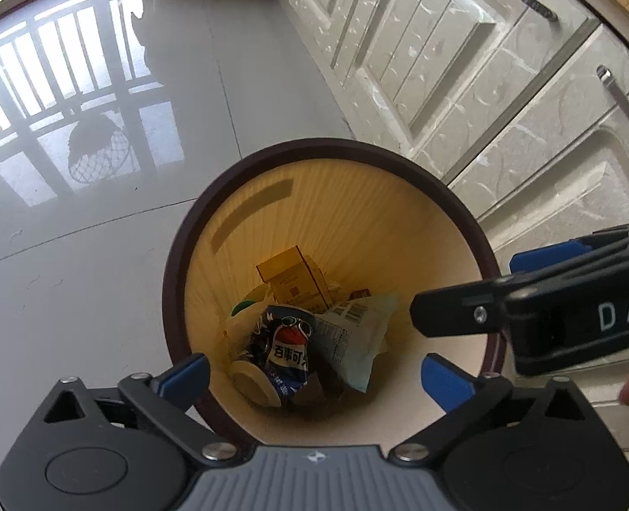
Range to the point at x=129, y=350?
about 38cm
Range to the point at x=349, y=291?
about 41cm
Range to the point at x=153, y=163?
about 49cm
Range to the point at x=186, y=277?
about 19cm
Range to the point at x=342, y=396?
about 34cm
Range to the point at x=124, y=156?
about 49cm
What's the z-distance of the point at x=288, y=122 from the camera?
about 58cm
